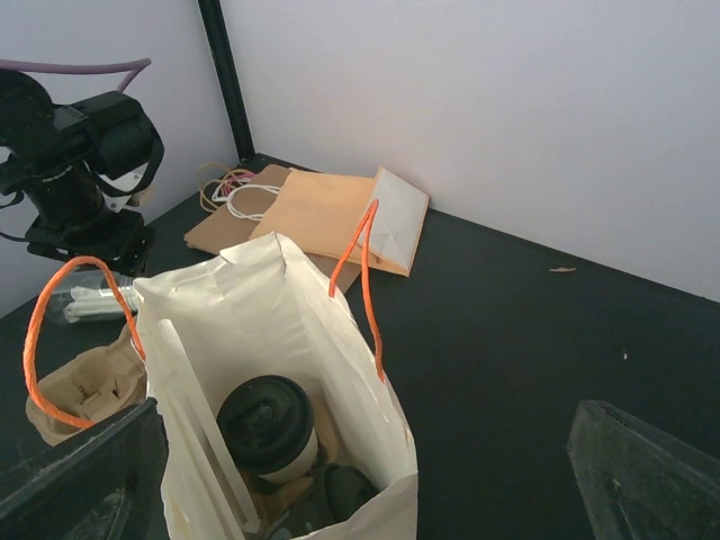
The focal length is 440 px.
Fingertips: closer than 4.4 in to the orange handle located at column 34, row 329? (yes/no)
No
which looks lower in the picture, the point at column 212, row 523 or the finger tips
In the picture, the point at column 212, row 523 appears lower than the finger tips.
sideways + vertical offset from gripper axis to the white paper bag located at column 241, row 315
The alignment correction needed for the white paper bag located at column 241, row 315 in gripper coordinates is 4.1 in left and 4.9 in down.
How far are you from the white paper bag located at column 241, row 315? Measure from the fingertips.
The separation between the fingertips and the white paper bag measures 11.6 in.
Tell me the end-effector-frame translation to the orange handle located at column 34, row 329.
The fingertips will meet the orange handle located at column 34, row 329 after a gripper-frame move of 5.4 in left, 1.1 in down and 3.0 in forward.
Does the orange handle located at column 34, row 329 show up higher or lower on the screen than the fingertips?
In the shot, the orange handle located at column 34, row 329 appears higher than the fingertips.
